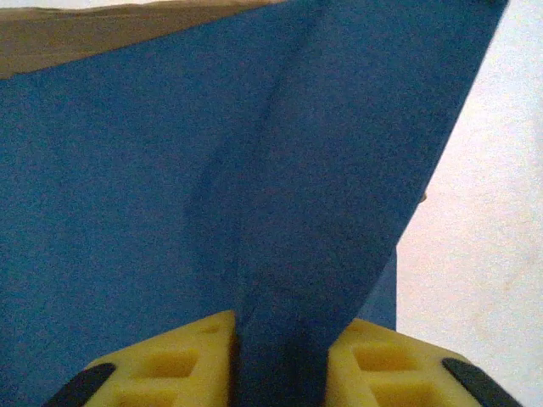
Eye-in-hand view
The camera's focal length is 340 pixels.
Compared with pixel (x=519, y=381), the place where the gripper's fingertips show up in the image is higher.
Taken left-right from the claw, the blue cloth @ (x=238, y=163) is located 1.6 centimetres left.
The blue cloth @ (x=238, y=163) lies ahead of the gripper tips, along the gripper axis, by 6.8 centimetres.
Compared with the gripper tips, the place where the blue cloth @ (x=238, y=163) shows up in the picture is higher.
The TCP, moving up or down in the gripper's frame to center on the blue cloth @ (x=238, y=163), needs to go 2.5 centimetres up.
